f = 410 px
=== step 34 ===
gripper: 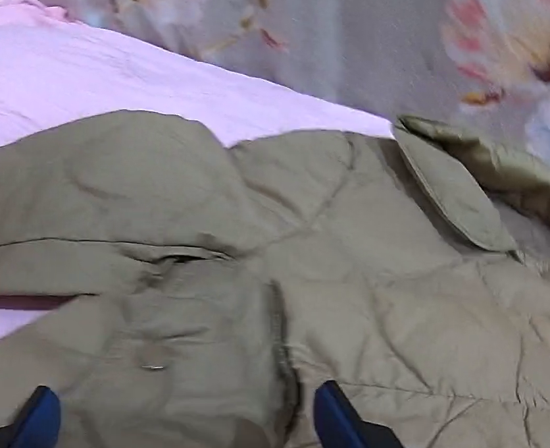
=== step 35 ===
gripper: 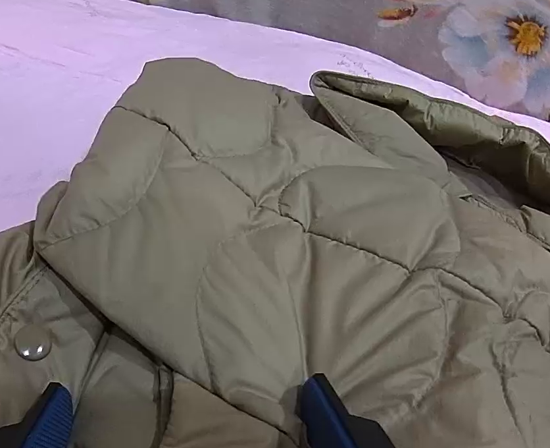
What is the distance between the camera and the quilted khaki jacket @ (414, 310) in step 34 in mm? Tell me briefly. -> 204 mm from the camera.
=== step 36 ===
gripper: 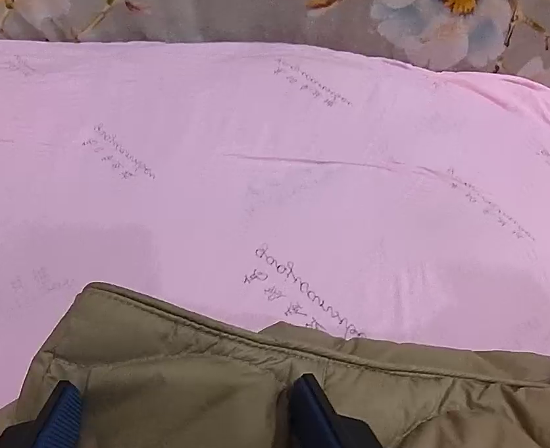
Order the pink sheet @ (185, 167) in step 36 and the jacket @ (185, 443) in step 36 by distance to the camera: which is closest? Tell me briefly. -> The jacket is closer to the camera.
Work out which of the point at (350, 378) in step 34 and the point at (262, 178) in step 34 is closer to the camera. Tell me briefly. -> Closer: the point at (350, 378) in step 34
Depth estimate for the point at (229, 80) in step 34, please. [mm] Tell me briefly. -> About 444 mm from the camera.
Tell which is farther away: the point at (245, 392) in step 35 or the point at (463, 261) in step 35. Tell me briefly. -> The point at (463, 261) in step 35 sits farther back.
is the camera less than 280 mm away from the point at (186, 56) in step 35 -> no
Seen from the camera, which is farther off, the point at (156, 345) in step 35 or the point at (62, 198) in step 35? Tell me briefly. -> Looks like the point at (62, 198) in step 35.
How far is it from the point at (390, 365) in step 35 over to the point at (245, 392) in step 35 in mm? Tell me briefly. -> 49 mm or so.
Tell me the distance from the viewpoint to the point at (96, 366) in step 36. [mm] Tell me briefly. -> That's 114 mm.
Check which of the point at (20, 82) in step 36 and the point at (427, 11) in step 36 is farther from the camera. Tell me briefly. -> The point at (427, 11) in step 36 is the farther one.
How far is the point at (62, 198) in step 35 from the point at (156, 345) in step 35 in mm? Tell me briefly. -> Just about 67 mm.
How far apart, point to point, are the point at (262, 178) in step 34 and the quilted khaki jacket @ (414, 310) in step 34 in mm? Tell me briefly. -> About 126 mm, straight-line.
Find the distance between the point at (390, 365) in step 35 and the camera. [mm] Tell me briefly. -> 124 mm from the camera.
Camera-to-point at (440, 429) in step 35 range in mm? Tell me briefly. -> It's about 108 mm away.
